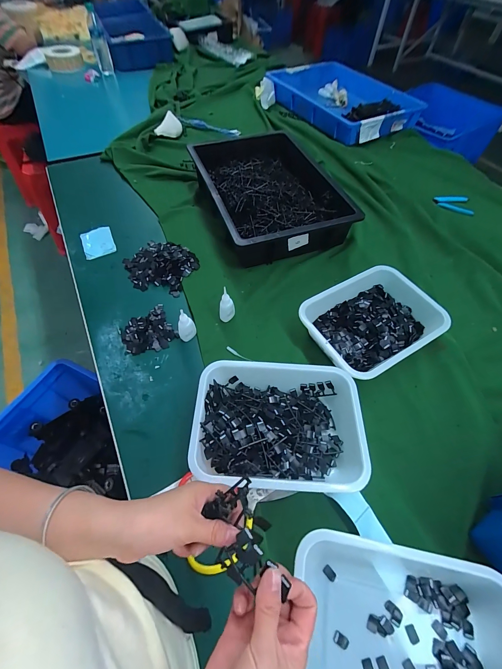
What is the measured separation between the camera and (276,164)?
2.809 ft

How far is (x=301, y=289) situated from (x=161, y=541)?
52.9 centimetres

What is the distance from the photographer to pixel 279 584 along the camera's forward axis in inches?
8.87

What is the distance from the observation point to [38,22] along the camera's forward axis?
4.652 ft

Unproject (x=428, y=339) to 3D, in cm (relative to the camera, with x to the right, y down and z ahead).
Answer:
(31.5, 0.9, 50.8)

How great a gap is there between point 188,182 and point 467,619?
1082mm

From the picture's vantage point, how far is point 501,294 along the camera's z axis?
2.069 feet

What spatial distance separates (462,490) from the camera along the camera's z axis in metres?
0.433

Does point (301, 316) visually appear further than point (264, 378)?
Yes

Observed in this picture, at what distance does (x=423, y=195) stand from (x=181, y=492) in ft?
3.132

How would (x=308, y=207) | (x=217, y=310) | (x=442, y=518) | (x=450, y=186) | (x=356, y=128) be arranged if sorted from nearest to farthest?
(x=442, y=518)
(x=217, y=310)
(x=308, y=207)
(x=450, y=186)
(x=356, y=128)

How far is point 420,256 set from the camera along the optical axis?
699 millimetres

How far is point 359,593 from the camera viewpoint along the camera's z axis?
0.367 m

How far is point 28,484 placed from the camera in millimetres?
262

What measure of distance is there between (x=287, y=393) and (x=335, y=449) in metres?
0.116

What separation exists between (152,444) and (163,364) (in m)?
0.146

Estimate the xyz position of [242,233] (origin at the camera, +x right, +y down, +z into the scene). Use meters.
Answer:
(-0.021, -0.241, 0.687)

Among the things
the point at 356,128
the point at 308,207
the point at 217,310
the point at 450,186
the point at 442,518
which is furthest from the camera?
the point at 356,128

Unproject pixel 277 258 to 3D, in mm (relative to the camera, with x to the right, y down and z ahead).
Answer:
(66, -184, 697)

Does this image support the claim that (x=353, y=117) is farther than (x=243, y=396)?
Yes

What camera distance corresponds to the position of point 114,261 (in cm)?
70.2

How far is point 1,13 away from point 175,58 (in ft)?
2.112

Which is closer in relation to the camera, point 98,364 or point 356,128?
point 98,364
